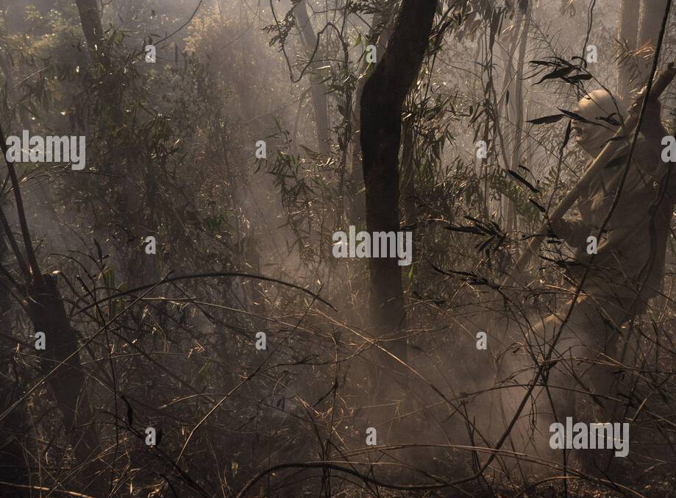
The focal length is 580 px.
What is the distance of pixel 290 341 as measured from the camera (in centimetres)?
385

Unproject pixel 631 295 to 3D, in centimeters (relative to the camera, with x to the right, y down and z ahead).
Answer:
(145, 23, 278)

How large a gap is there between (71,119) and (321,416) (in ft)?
9.65

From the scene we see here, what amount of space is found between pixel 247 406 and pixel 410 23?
265 cm

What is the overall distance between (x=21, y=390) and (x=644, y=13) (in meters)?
7.51

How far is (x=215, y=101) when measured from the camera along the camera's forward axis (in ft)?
20.4

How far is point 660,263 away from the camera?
8.98ft

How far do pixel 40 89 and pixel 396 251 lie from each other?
3.06m

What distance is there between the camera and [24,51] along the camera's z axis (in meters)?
6.69

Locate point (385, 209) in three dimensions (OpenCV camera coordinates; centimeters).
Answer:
(21, -17, 252)

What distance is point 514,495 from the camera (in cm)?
200

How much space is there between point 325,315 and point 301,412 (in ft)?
3.04

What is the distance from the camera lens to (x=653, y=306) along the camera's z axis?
11.3ft

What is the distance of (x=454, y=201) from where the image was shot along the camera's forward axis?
333cm

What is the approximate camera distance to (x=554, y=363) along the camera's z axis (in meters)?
1.78

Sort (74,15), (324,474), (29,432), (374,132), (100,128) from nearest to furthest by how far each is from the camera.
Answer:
(324,474), (374,132), (29,432), (100,128), (74,15)

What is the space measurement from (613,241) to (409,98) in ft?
4.03

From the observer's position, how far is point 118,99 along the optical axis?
4346 millimetres

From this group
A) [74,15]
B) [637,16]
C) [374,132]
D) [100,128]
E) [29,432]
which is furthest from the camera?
[74,15]

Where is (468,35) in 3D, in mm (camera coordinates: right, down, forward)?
(826, -1334, 3673)

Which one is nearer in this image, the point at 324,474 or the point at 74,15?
the point at 324,474

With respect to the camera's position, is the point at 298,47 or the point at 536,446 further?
the point at 298,47

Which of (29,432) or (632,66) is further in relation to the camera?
(632,66)
